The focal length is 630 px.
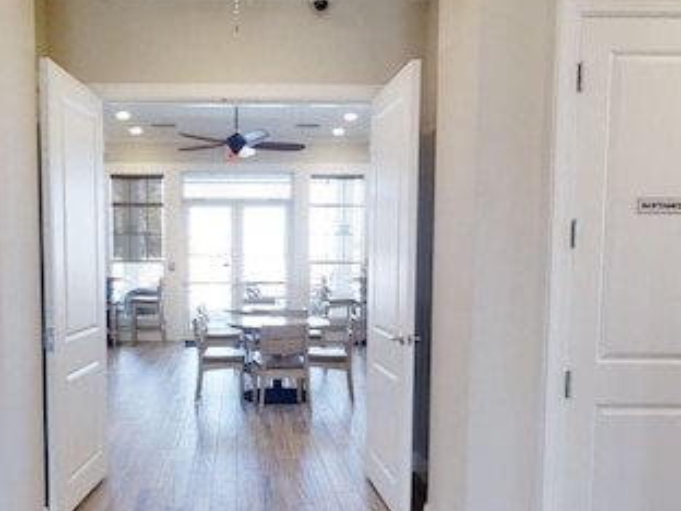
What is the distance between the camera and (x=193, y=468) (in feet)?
12.6

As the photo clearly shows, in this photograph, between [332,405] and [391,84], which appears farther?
[332,405]

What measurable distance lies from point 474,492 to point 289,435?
2250 mm

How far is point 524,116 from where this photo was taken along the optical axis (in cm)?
272

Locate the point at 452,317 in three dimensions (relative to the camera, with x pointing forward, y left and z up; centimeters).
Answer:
(291, -48, -29)

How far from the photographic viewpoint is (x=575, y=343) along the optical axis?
2.73 metres

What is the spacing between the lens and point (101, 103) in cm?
357

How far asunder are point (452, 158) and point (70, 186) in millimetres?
1855

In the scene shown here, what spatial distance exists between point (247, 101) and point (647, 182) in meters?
2.18

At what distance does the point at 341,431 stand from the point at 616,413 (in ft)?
8.16

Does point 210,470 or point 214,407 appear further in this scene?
point 214,407

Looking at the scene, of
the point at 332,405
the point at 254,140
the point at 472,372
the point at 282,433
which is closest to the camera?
the point at 472,372

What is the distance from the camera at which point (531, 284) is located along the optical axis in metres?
2.73

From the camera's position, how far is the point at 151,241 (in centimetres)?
920

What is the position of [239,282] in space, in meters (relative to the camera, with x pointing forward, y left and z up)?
(9.44, 1.58, -0.43)

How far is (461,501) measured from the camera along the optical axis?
2720mm

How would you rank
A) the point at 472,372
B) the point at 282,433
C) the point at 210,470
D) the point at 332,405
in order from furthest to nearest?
the point at 332,405
the point at 282,433
the point at 210,470
the point at 472,372

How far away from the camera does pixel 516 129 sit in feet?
8.93

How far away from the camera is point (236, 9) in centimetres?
367

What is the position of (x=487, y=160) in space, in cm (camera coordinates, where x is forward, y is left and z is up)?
(271, -57, 37)

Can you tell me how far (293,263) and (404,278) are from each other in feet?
20.6

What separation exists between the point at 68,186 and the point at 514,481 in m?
2.47
